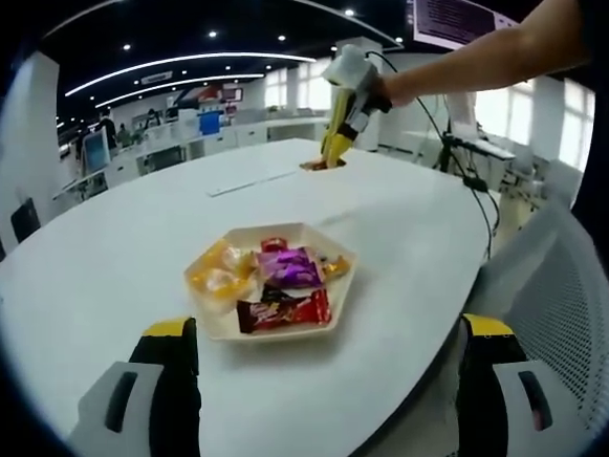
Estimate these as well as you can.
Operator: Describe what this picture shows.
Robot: A hexagonal tray of wrapped snacks in yellow, purple and red sits on a white table in an office-like room, while a person's arm holds a yellow and grey hand-held device over the far side of the table.
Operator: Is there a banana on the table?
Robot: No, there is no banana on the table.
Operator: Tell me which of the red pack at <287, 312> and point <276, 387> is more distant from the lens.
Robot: the red pack at <287, 312>
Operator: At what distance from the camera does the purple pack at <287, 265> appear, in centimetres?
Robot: 27.3 cm
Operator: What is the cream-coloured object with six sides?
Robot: It is a shallow tray.
